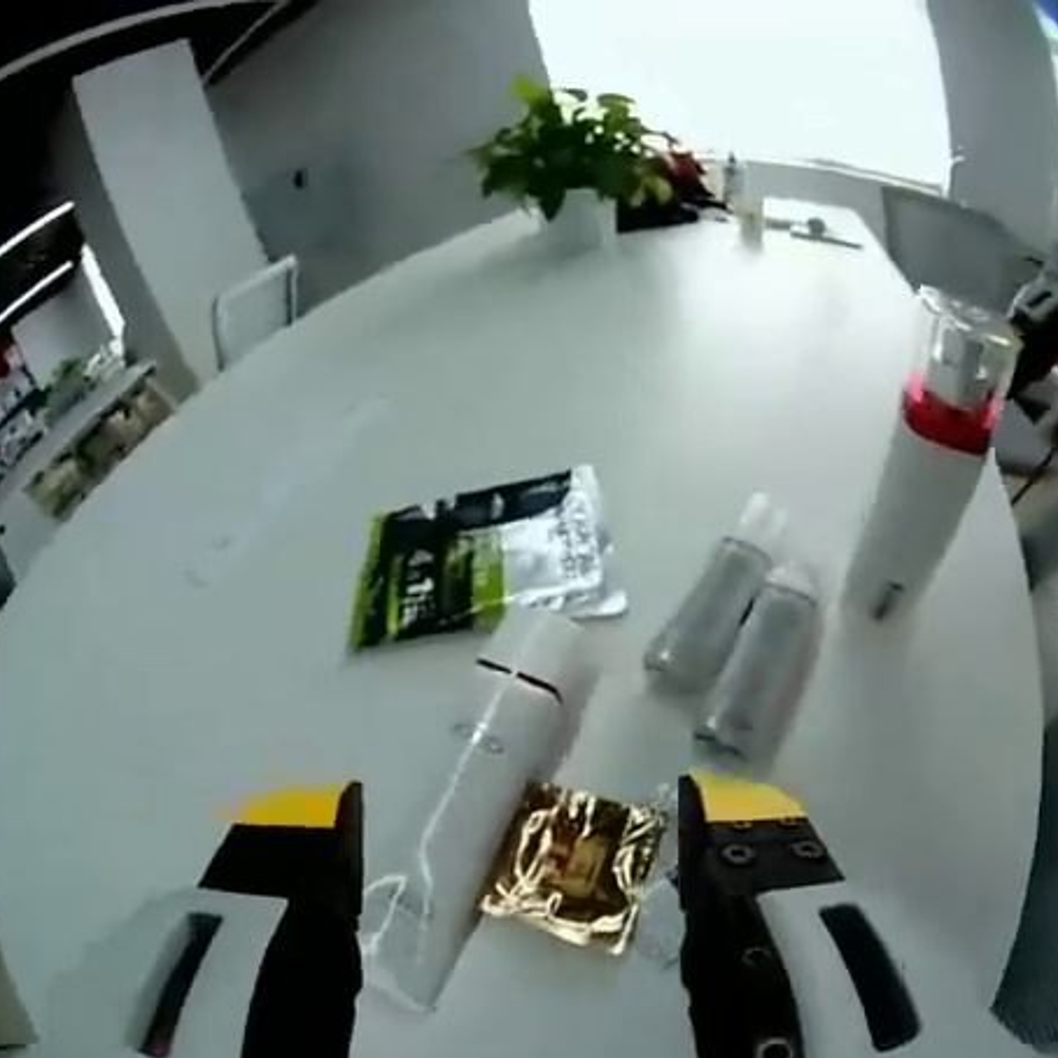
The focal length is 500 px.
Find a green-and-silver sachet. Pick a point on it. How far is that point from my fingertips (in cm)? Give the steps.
Where the fingertips would meet: pixel (493, 762), depth ≈ 12.4 cm
Green-and-silver sachet: pixel (490, 555), depth ≈ 29.3 cm
Forward = object depth − fingertip depth = 29.3 − 12.4 = 16.9 cm
Right of the fingertips ≈ -0.5 cm
Down from the fingertips ≈ -6.0 cm
Distance = √(forward² + right² + down²) = √(16.9² + (-0.5)² + (-6.0)²) = 17.9 cm
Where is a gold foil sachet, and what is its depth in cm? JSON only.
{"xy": [583, 858], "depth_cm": 17.2}
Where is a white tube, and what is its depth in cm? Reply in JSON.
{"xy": [490, 770], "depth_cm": 18.8}
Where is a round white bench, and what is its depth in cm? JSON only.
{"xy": [175, 537], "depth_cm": 42.6}
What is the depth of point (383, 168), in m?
1.810
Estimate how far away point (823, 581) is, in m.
0.227
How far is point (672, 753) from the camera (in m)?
0.195
